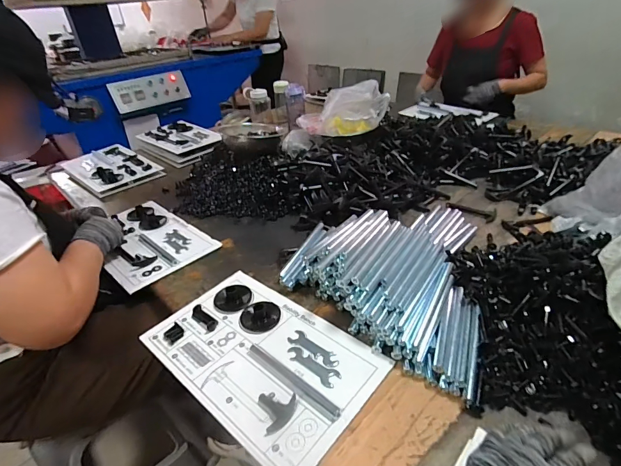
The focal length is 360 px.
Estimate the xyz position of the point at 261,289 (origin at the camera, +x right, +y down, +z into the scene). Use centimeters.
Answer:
(-9.8, 11.2, 70.7)

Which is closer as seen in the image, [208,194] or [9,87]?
[9,87]

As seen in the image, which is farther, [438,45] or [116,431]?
[438,45]

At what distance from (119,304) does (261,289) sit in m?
0.302

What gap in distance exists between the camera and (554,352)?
49.5 cm

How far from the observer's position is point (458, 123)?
46.87 inches

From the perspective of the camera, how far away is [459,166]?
1.104 meters

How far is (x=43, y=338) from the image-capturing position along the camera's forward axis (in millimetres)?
573

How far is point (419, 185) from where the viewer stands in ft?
3.359

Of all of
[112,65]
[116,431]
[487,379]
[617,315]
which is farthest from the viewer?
[112,65]

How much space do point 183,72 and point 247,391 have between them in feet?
8.312

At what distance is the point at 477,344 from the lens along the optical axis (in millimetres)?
533

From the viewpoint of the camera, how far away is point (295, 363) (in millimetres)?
550

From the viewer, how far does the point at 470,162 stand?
1.094 metres

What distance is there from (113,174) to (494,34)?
1.878m

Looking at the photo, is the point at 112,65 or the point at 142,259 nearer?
the point at 142,259

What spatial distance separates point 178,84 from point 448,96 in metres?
1.777

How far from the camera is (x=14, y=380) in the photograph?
651 mm

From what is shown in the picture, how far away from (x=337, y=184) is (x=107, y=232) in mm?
567

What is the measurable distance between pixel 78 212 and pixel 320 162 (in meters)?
0.636

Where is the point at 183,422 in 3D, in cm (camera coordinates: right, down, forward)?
(-37.1, 55.5, 104.3)

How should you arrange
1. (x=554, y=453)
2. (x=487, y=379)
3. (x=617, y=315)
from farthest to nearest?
(x=487, y=379) > (x=617, y=315) > (x=554, y=453)

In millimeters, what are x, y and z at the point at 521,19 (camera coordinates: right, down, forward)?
(996, -1007, 1681)
